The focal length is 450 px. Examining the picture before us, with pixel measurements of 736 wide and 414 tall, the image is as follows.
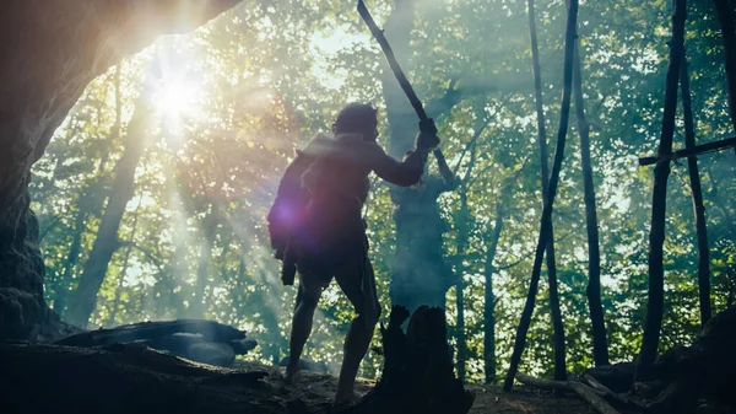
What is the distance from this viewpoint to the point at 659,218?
180 inches

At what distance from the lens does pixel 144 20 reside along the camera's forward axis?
23.0ft

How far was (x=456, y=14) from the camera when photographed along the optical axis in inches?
674

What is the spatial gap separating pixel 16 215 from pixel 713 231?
19615 mm

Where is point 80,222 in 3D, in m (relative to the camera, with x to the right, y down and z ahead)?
(-14.53, 0.81, 22.69)

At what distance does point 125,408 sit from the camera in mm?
2336

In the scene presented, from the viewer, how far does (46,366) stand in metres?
2.42

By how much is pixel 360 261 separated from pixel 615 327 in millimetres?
13927

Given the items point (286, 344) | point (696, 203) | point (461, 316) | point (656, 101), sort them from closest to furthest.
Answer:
point (696, 203), point (656, 101), point (461, 316), point (286, 344)

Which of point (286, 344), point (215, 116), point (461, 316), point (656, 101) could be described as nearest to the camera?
point (656, 101)

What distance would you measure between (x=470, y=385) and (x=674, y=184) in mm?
17325

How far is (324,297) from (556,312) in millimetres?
18205

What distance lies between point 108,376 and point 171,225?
29.9 meters

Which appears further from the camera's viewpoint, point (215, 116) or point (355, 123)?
point (215, 116)

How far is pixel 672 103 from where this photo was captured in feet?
15.0

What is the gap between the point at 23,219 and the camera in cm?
640

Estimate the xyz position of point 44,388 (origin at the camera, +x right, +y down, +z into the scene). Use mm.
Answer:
(-1695, 952, 2355)

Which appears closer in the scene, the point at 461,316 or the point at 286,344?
the point at 461,316

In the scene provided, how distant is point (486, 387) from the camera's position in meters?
5.29

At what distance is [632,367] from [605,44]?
55.3 ft

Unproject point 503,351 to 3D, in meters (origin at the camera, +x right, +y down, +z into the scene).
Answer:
(6.49, 6.93, 21.52)

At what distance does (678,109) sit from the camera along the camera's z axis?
16047 mm
